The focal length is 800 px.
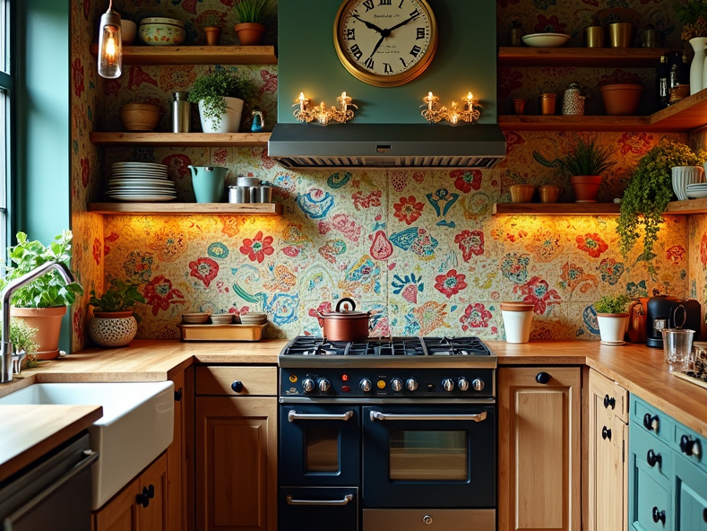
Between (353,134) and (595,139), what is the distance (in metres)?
1.30

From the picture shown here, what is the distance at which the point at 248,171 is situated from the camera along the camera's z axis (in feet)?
13.4

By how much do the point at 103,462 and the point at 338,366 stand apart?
4.09ft

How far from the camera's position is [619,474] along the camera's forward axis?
117 inches

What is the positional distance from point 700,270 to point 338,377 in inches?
73.3

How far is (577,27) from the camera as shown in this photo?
13.2 ft

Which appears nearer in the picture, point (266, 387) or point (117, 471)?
point (117, 471)

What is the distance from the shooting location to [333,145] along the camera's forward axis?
3.52 metres

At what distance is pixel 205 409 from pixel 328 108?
4.73ft

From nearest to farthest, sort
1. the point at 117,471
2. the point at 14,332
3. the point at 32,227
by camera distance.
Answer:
1. the point at 117,471
2. the point at 14,332
3. the point at 32,227

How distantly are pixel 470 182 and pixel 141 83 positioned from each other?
1.74m

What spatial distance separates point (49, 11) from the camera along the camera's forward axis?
3575 mm

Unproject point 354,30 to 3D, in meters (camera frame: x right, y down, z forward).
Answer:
(0.01, -1.07, 3.68)

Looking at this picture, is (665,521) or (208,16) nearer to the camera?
(665,521)

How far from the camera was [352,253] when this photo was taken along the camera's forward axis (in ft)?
13.3

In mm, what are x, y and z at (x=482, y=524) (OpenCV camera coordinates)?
(557, 1115, 3401)

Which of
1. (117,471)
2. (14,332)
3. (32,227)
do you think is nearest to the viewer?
(117,471)

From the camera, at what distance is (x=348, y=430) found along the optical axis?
11.2 feet

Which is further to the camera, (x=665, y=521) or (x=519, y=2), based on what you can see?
(x=519, y=2)

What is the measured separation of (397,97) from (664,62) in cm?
127

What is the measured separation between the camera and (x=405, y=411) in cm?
339

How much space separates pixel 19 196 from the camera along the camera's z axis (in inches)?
141

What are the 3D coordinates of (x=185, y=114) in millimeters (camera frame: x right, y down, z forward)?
(-819, -733, 3938)
